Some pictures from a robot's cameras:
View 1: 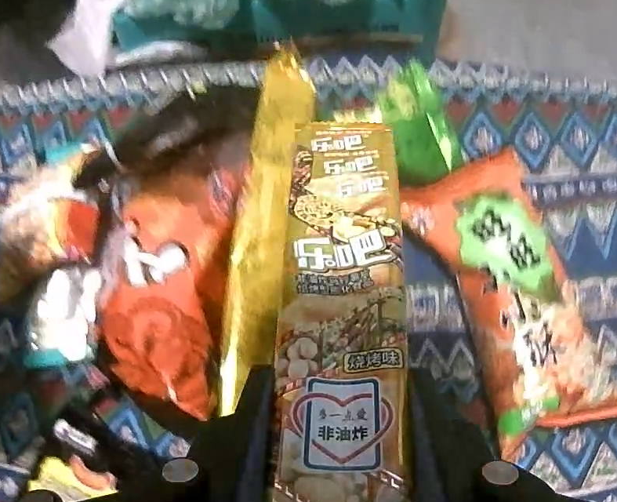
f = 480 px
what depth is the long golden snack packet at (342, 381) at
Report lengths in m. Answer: 0.11 m
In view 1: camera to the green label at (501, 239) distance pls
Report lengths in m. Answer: 0.24 m
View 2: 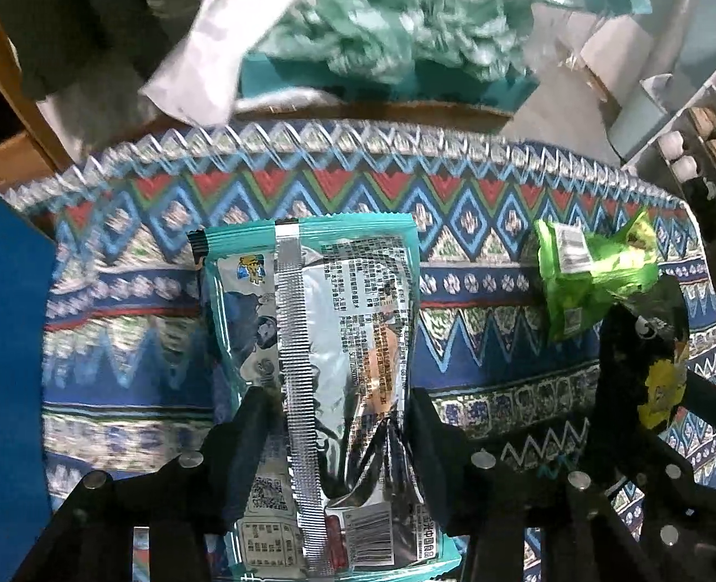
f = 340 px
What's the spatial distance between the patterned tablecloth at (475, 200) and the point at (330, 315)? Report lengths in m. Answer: 0.15 m
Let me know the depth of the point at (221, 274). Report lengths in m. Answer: 0.13 m
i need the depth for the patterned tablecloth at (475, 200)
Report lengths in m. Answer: 0.21 m
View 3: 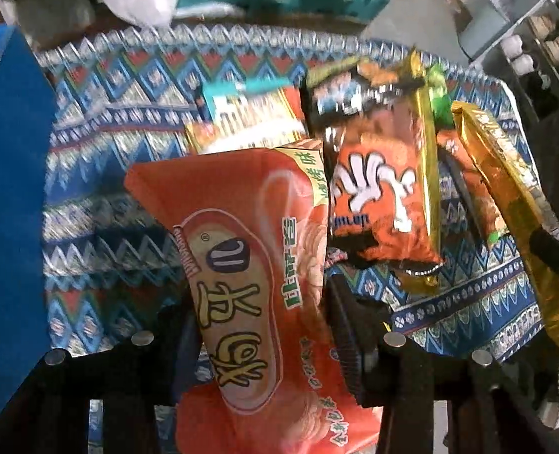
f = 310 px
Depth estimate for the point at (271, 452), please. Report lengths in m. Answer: 0.09 m
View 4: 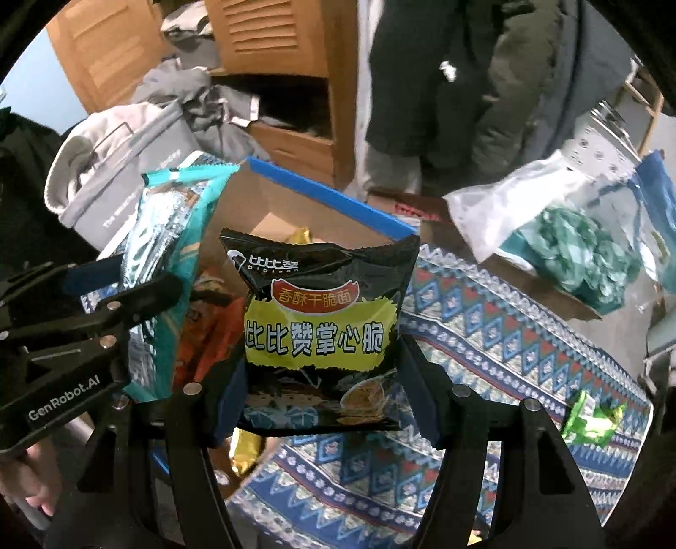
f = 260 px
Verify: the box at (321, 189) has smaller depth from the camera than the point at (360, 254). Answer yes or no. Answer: no
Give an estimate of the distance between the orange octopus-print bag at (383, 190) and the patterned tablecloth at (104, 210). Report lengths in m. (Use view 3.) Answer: 0.21 m
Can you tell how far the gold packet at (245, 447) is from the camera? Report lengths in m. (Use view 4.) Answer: 0.21 m
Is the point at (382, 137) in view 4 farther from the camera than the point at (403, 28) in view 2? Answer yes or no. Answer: yes
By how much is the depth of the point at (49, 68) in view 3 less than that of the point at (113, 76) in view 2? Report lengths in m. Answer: 0.18 m
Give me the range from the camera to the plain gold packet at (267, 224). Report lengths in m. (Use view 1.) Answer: 0.23 m
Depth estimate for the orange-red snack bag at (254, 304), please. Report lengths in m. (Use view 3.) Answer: 0.10 m
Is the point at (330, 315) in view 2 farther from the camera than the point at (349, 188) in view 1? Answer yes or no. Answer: no
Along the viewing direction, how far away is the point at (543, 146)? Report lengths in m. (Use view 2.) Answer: 0.23 m
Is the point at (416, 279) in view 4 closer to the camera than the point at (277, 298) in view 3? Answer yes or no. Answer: no
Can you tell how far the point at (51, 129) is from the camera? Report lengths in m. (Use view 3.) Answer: 0.21 m
